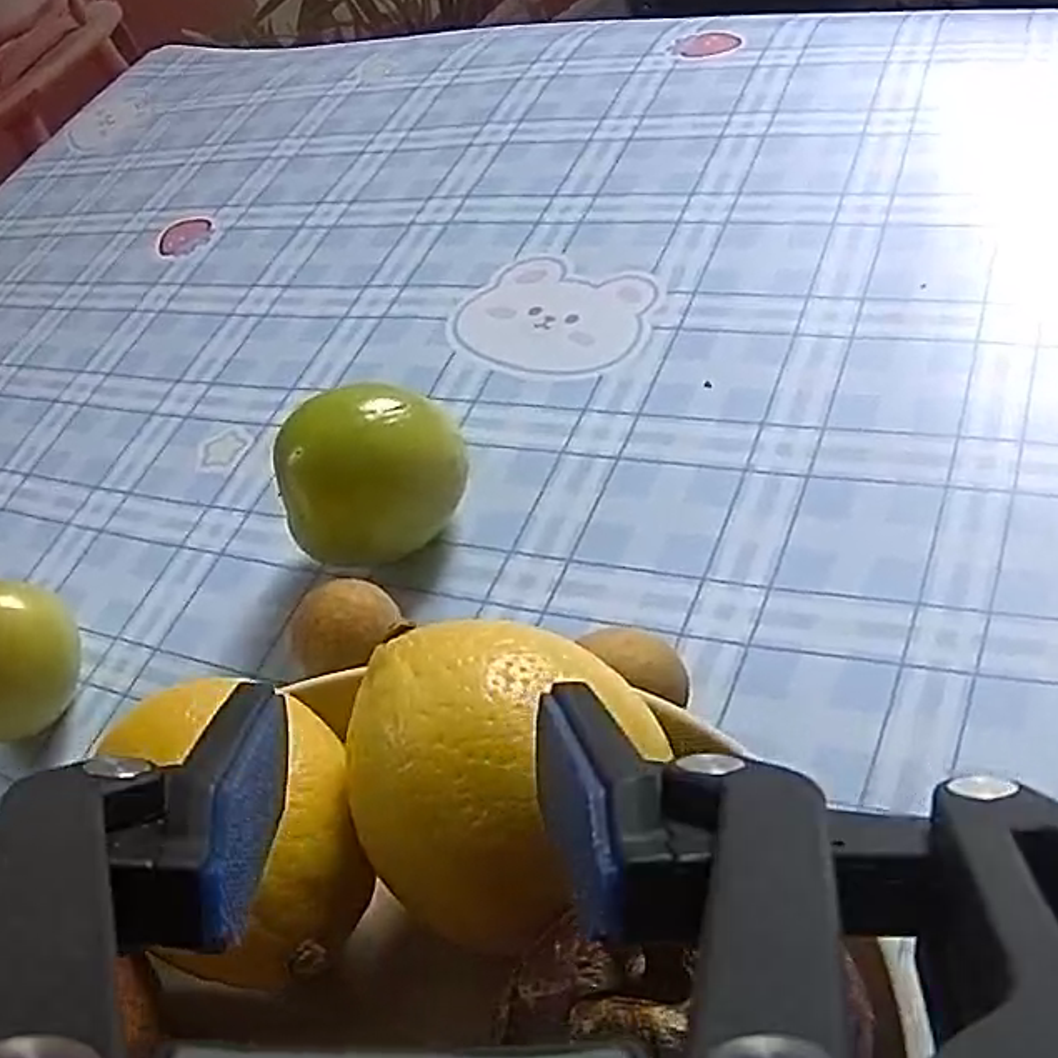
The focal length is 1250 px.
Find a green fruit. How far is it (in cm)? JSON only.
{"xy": [369, 459], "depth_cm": 30.4}
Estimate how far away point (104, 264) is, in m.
0.521
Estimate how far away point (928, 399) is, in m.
0.298
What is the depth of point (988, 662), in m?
0.238
